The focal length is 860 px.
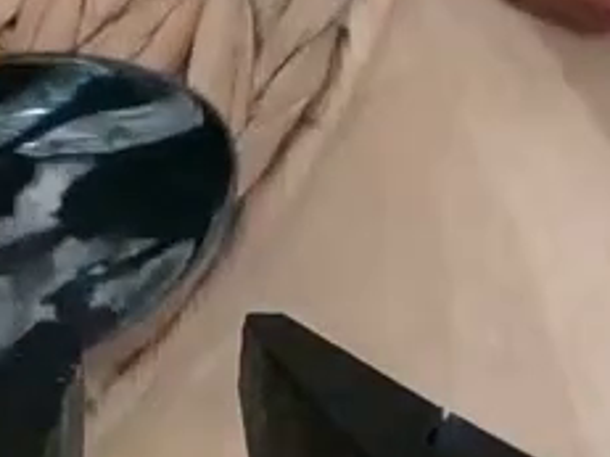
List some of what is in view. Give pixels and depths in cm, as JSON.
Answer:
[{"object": "shiny metal spoon", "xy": [6, 212], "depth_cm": 11.6}]

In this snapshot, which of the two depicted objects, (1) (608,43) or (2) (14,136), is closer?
(2) (14,136)

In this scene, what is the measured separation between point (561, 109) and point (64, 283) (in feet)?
0.304

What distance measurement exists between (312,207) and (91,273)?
4.2cm

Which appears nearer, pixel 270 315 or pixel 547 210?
pixel 270 315

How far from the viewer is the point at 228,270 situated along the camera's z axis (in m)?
0.139

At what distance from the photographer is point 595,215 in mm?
162

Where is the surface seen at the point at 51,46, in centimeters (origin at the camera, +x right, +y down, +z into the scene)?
(-3.9, -2.8, 12.7)

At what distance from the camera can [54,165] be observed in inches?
4.66

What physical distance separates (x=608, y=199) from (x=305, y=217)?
0.178 ft

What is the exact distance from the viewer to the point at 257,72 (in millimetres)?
139

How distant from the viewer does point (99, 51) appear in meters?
0.129

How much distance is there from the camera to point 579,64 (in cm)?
16.4

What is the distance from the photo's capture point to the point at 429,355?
0.151m

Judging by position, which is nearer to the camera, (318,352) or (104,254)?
(318,352)

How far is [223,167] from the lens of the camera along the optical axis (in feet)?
0.423

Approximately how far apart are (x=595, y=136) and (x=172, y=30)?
77mm

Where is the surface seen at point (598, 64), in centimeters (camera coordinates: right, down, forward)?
(4.9, -2.9, 16.5)
